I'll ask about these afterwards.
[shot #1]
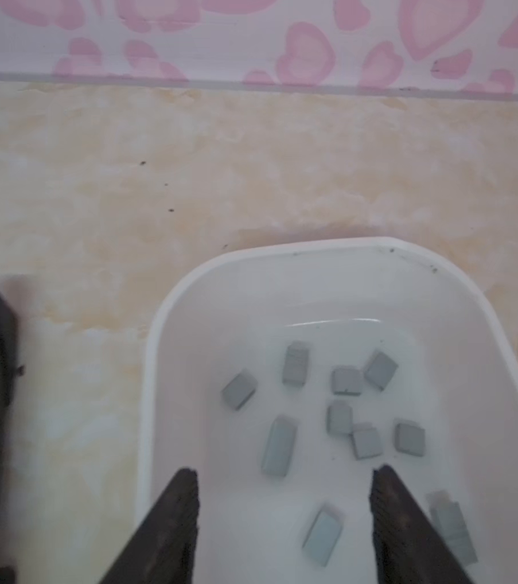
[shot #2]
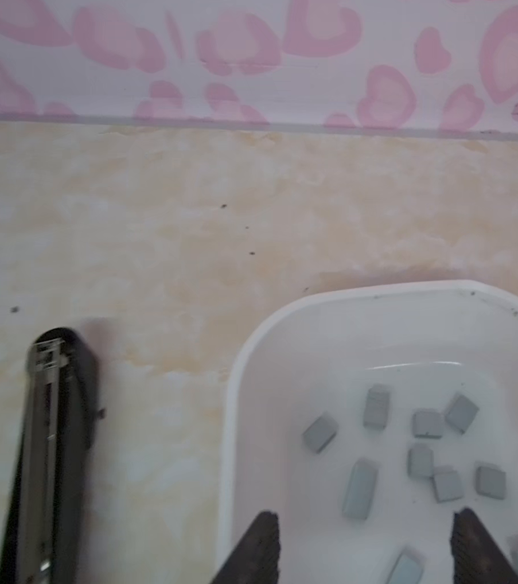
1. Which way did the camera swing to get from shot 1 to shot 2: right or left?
left
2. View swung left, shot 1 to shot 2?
yes
